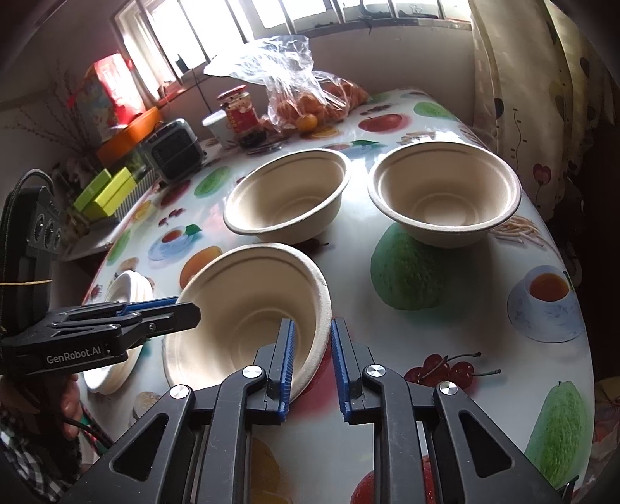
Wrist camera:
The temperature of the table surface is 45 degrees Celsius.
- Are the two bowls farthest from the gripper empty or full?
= Empty
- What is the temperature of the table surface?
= 45 degrees Celsius
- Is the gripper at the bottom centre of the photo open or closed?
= The gripper is open, with a gap between its two jaws.
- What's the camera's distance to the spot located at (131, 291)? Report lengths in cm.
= 22.0
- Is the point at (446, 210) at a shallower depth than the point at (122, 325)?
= No
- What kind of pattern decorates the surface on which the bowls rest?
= The surface is printed with colourful images of fruit and cups of tea.
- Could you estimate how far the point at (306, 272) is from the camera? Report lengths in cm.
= 15.4
